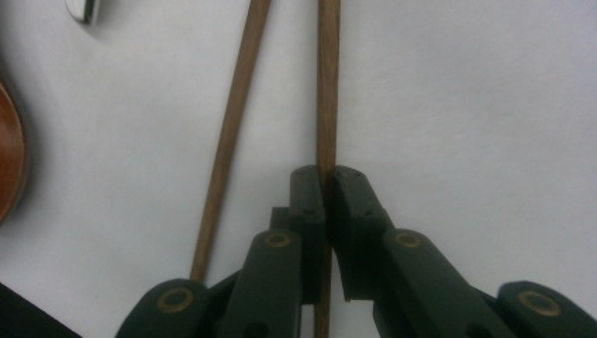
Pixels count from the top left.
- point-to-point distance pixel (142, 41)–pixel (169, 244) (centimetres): 7.5
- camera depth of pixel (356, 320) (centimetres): 12.4
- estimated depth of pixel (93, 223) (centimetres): 11.6
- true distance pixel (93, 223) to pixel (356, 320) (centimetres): 11.0
